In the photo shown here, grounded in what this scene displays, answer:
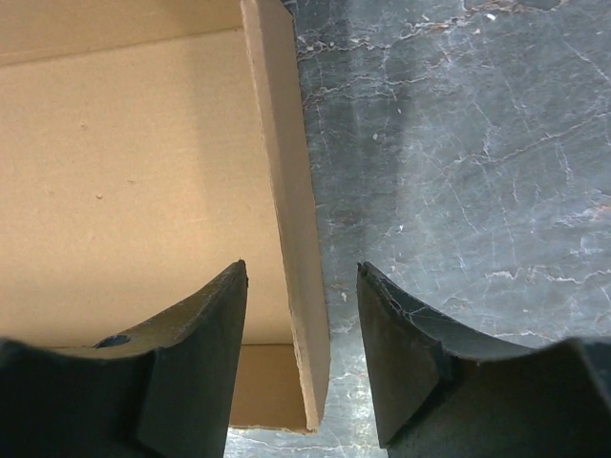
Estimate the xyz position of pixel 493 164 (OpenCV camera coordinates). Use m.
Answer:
(0.090, -0.031, 0.177)

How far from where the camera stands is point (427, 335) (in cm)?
7.8

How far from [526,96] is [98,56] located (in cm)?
19.9

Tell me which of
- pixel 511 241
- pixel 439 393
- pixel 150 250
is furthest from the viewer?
pixel 150 250

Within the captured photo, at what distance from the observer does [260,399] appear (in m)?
0.20

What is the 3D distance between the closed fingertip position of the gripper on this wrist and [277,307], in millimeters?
80

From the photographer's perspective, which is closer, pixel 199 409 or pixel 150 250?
pixel 199 409

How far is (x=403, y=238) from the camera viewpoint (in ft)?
0.65

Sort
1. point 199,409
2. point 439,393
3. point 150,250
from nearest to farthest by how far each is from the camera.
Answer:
point 439,393, point 199,409, point 150,250

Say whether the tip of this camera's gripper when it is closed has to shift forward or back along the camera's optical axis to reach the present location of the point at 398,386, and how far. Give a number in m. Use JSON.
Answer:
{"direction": "back", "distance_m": 0.064}

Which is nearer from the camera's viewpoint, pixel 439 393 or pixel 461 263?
pixel 439 393

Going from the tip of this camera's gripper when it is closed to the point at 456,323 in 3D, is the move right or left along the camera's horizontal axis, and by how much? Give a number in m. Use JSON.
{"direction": "right", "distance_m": 0.038}

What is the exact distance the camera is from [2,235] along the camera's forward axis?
22.4 cm

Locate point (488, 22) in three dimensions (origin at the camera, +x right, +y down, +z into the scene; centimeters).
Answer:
(7.7, -8.7, 15.4)

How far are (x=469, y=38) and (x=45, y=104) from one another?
0.21m

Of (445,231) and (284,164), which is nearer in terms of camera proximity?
(284,164)

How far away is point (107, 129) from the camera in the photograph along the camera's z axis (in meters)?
0.19

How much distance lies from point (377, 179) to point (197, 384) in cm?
13.5

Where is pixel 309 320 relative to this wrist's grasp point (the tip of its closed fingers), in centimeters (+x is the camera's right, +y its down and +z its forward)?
(0.4, 2.3, 1.6)

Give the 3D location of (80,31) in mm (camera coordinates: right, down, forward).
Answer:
(-102, -90, 167)

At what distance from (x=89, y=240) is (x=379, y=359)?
0.620ft

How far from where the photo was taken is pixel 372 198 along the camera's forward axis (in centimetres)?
19.1

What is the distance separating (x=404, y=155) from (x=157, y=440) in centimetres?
15.5

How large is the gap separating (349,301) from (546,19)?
0.16 m

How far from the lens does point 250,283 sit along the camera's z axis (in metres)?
0.22

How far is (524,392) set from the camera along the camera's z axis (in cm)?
4.3

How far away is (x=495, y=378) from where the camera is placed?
1.83 inches
